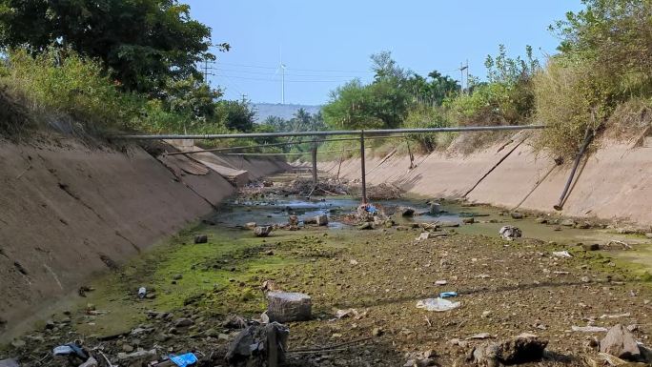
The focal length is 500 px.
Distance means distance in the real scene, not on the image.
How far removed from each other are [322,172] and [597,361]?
147 feet

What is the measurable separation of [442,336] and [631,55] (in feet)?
28.1

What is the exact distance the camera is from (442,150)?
1823 cm

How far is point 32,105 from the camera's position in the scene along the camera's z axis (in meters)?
7.15

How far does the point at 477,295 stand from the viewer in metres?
4.17

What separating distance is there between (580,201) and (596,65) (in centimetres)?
291

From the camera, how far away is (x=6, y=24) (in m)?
12.7

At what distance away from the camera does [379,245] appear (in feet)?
22.8

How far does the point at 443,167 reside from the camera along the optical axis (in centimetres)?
1709

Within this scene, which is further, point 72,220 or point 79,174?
point 79,174

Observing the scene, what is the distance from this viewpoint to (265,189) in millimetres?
21469

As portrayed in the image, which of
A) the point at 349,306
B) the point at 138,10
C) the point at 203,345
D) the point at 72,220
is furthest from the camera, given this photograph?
the point at 138,10

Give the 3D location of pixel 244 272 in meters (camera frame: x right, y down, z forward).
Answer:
(-0.91, 0.99, 5.57)

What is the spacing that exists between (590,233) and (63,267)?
22.5 feet

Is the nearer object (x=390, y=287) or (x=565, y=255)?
(x=390, y=287)

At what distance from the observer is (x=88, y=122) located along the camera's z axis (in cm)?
895

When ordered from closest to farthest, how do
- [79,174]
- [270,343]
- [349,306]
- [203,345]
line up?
[270,343] → [203,345] → [349,306] → [79,174]

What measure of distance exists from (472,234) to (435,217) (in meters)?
2.98

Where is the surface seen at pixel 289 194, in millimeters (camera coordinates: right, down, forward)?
(-1398, 436, 19047)

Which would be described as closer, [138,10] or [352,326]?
[352,326]

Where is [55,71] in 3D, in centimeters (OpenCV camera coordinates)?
(-464, -192, 859)

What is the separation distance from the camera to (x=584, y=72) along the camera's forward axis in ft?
33.5

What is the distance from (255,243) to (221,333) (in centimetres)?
414
